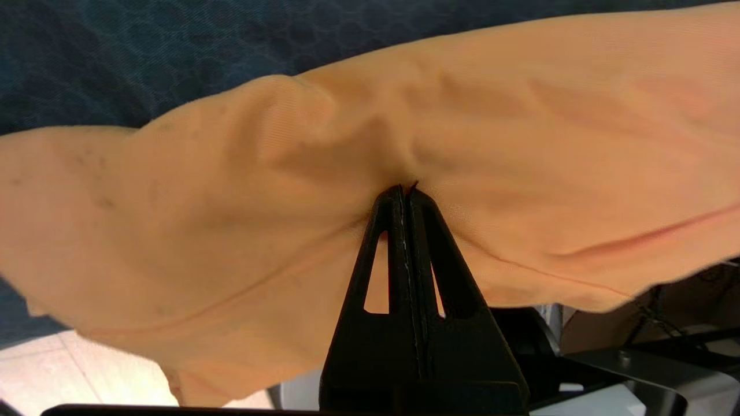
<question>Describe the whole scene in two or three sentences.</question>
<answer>A wrinkled light orange cloth stretches across the middle of the view, with the tip of a black gripper against it. Behind it at the top is a dark blue surface with a faint pattern. Pale floor tiles show at the lower left, and some black and grey equipment with dark cables is at the lower right.</answer>
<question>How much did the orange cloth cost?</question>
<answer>I can't tell its price from the photo.</answer>
<question>Can you tell how far the spot at pixel (196, 230) is from the camera (metres)? A rough figure will do.</question>
<answer>From the lens, the spot at pixel (196, 230) is about 0.12 meters away.</answer>
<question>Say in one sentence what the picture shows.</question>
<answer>A black gripper is touching or holding a crumpled orange cloth that lies partly over a dark blue patterned surface.</answer>
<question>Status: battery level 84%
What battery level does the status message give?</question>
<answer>The battery level is 84%.</answer>
